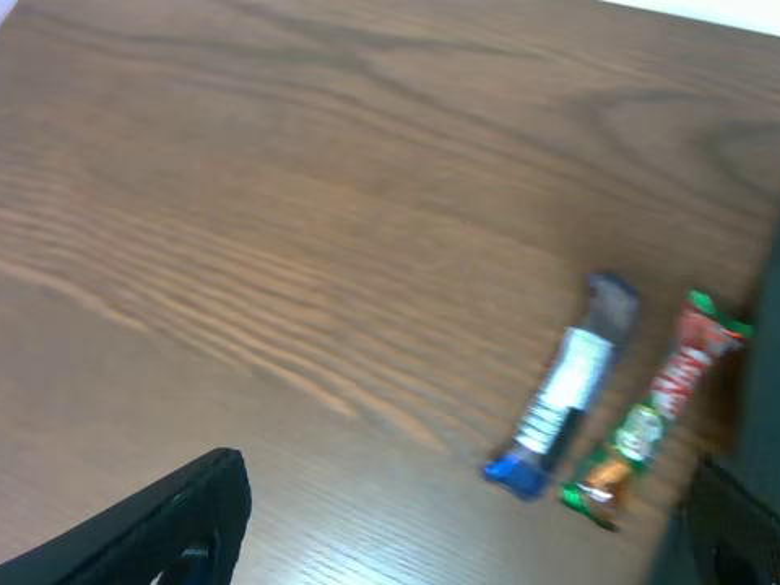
Looking across the image horizontally, which side of the blue-and-silver bar near (564, 390) are the gripper fingers on? Answer in JSON. Answer: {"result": "left"}
Is the green-and-red bar near (655, 405) left of the robot's gripper in this frame? Answer in JSON. Answer: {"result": false}
Is it true that advancing the gripper 70 millimetres would make its fingertips overshoot the blue-and-silver bar near (564, 390)? Answer in JSON. Answer: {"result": false}
